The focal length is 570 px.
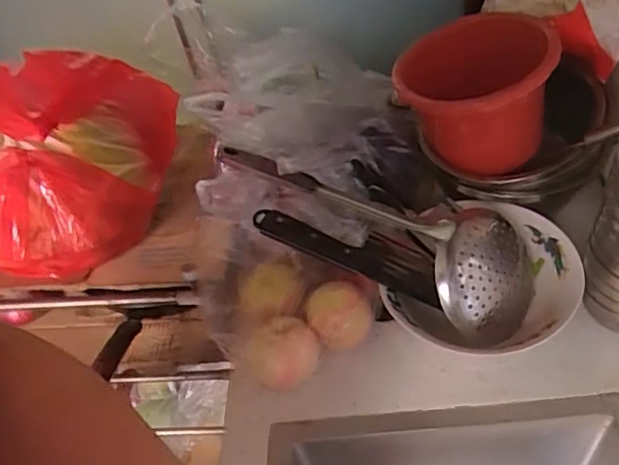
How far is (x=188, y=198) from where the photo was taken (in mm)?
829

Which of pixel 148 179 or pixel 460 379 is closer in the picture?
pixel 460 379

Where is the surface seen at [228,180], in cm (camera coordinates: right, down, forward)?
(-8.8, -5.5, 67.7)

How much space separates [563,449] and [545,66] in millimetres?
433

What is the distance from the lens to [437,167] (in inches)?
30.35

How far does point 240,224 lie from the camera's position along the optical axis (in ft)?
2.296

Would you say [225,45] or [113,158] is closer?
[113,158]

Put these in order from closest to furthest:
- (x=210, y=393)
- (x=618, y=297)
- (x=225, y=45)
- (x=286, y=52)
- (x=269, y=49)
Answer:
(x=618, y=297) → (x=269, y=49) → (x=286, y=52) → (x=225, y=45) → (x=210, y=393)

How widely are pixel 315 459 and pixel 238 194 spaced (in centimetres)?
31.6

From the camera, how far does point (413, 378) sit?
62.4 cm

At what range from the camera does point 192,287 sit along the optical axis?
2.328ft

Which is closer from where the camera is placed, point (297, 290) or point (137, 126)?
point (297, 290)

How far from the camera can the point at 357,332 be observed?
2.115 feet

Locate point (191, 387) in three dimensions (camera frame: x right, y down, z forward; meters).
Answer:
(-0.206, 0.281, 1.029)

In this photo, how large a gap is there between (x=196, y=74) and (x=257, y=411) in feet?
1.689

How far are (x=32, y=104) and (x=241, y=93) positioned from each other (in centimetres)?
23.8

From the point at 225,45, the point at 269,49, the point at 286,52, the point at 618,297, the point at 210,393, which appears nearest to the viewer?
the point at 618,297

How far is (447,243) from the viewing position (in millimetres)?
592

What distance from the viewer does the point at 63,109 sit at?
76.7 cm

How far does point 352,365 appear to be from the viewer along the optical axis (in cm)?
64.4

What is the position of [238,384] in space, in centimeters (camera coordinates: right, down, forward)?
(-7.6, 17.0, 63.1)

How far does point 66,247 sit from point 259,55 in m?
0.278

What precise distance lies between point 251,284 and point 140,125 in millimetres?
260
